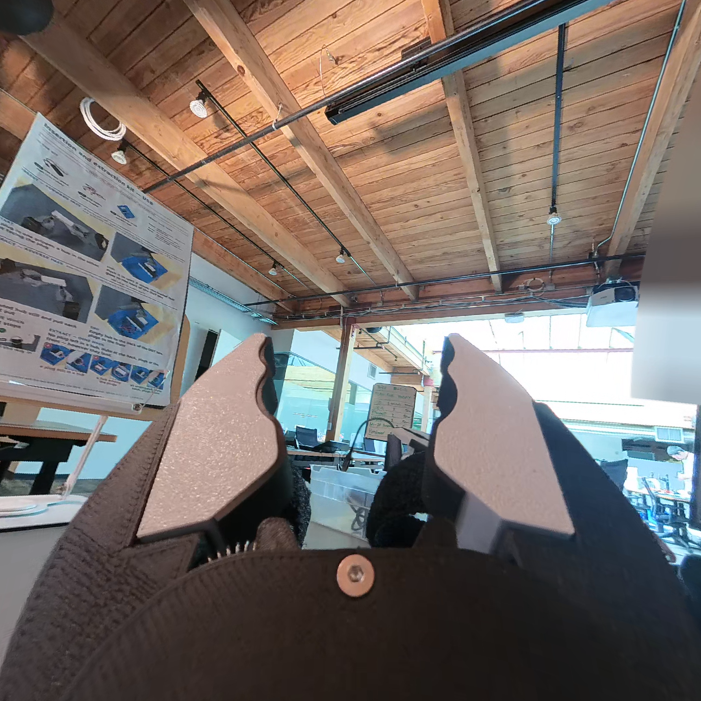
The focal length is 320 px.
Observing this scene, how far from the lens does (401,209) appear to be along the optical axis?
141.28 inches

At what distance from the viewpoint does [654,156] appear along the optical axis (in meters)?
2.280

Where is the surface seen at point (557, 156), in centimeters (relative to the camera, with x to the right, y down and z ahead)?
(172.0, -160.1, 262.2)

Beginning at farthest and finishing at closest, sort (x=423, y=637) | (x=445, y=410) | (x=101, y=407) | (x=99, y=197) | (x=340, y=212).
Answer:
(x=340, y=212)
(x=99, y=197)
(x=101, y=407)
(x=445, y=410)
(x=423, y=637)

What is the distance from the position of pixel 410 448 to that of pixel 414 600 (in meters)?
0.581

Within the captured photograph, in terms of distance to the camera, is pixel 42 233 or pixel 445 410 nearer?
pixel 445 410

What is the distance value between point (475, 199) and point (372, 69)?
1.310m

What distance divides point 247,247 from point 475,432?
5220mm

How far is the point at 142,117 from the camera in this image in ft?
9.187

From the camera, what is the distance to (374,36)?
2.138 metres

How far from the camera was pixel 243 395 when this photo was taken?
0.092 m

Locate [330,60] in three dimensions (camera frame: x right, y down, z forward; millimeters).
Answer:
(-138, -2062, 2318)

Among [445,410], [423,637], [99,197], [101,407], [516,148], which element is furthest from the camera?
[516,148]

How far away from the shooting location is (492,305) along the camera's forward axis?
4.482 m

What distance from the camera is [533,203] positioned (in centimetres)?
319.6

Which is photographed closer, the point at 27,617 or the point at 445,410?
the point at 27,617

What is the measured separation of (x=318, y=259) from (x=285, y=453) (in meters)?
4.992

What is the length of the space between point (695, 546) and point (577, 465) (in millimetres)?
6249

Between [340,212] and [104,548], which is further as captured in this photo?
[340,212]

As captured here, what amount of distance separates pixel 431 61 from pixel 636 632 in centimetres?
254.2

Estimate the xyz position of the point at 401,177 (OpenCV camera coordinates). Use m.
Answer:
(0.512, -1.709, 3.184)

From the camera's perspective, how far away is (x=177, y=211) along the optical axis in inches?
168.18

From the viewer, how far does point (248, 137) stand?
2511 mm
